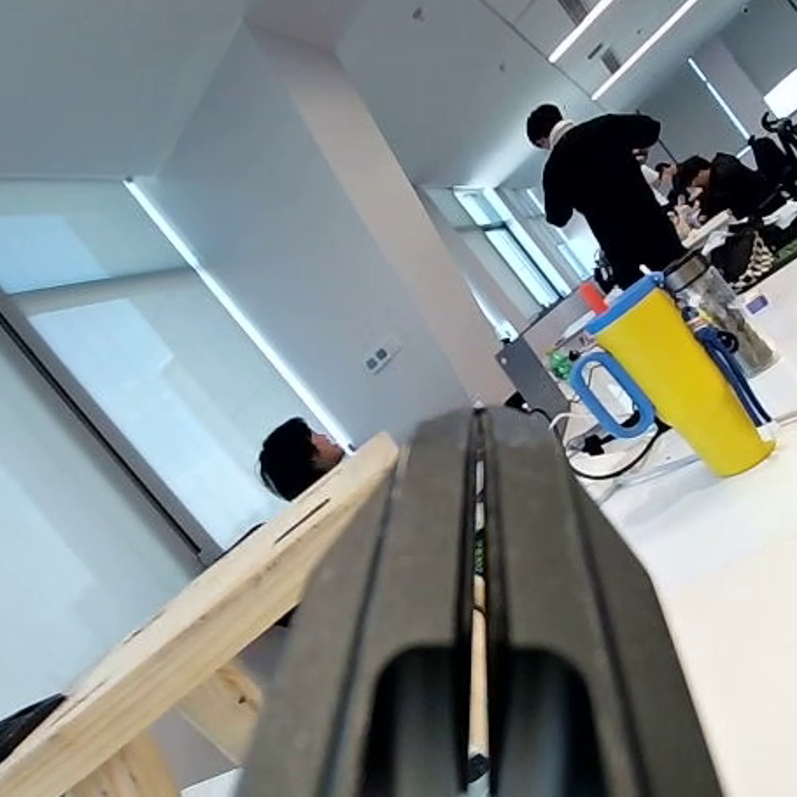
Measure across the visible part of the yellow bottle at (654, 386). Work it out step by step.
Physical span ≈ 18.9 cm
Opposite edges: (606, 314), (707, 465)
Span in pixels = sqrt((707 - 606)^2 + (465 - 314)^2) = 182 px
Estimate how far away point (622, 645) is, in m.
0.057
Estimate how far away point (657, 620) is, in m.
0.060
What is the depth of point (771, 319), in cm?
85.5
